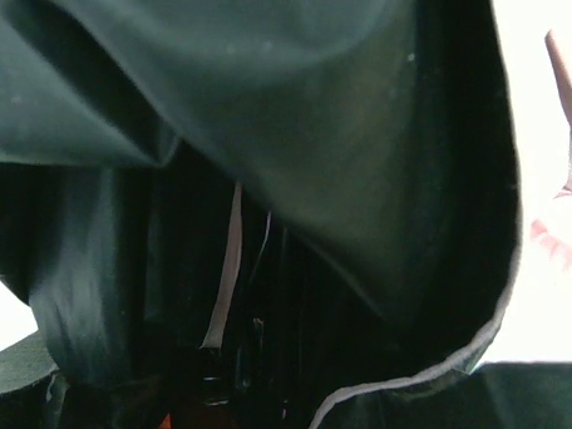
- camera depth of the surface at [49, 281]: 2.6 inches
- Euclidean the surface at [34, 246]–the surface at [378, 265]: 1.6 inches
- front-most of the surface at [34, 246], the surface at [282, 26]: the surface at [282, 26]
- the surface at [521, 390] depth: 1.4 inches
